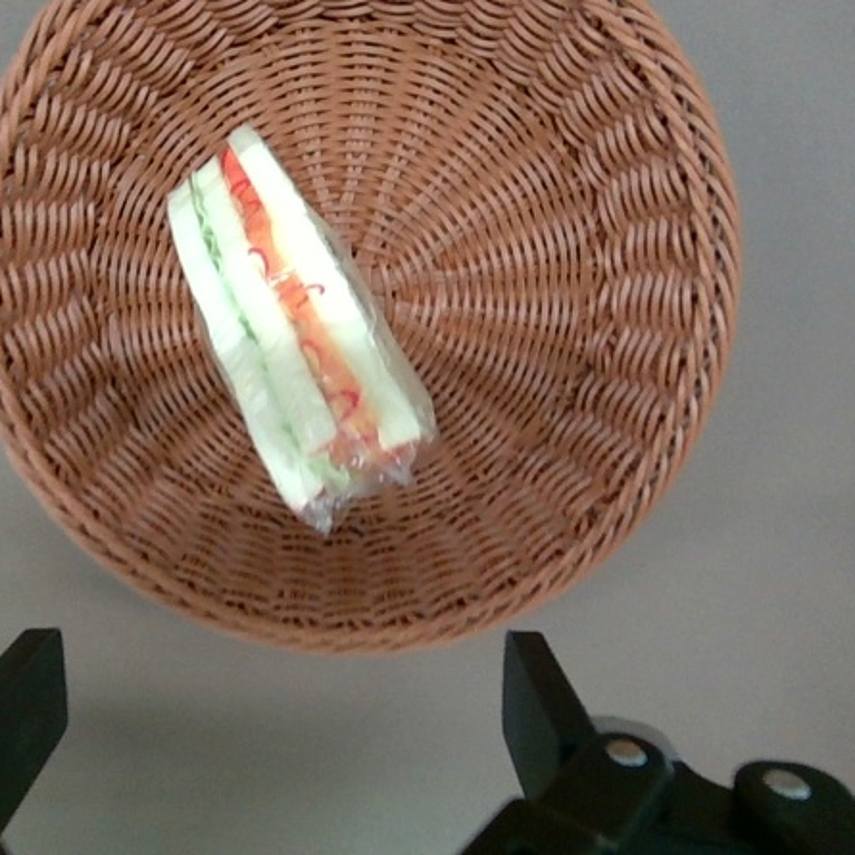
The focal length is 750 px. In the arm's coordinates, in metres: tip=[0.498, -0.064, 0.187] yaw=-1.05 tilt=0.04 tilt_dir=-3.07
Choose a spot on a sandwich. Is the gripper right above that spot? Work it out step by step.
Sandwich: pixel (291, 327)
Going straight down, the gripper lands at: (324, 434)
Error right in the image ≈ -0.005 m
Error up in the image ≈ 0.061 m
Image right, in the arm's axes = (cos(yaw), sin(yaw)) = (cos(-1.05), sin(-1.05)) = (0.498, -0.867)
Image up, in the arm's axes = (-sin(yaw), cos(yaw)) = (0.867, 0.498)
Move = error right × image right + error up × image up = -0.005 × (0.498, -0.867) + 0.061 × (0.867, 0.498) = (0.050, 0.035) m
Target = tip + move = (0.498, -0.064) + (0.050, 0.035) = (0.548, -0.029) m
Distance to move = √(0.050² + 0.035²) = 0.061 m
Lined up (within 0.02 m)? 0.061 ≥ 0.02, so no
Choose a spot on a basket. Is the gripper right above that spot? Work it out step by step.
Basket: pixel (571, 281)
Going straight down, the gripper lands at: (324, 434)
Error right in the image ≈ 0.107 m
Error up in the image ≈ 0.071 m
Image right, in the arm's axes = (cos(yaw), sin(yaw)) = (cos(-1.05), sin(-1.05)) = (0.498, -0.867)
Image up, in the arm's axes = (-sin(yaw), cos(yaw)) = (0.867, 0.498)
Move = error right × image right + error up × image up = 0.107 × (0.498, -0.867) + 0.071 × (0.867, 0.498) = (0.115, -0.057) m
Target = tip + move = (0.498, -0.064) + (0.115, -0.057) = (0.613, -0.121) m
Distance to move = √(0.115² + (-0.057)²) = 0.128 m
Lined up (within 0.02 m)? 0.128 ≥ 0.02, so no
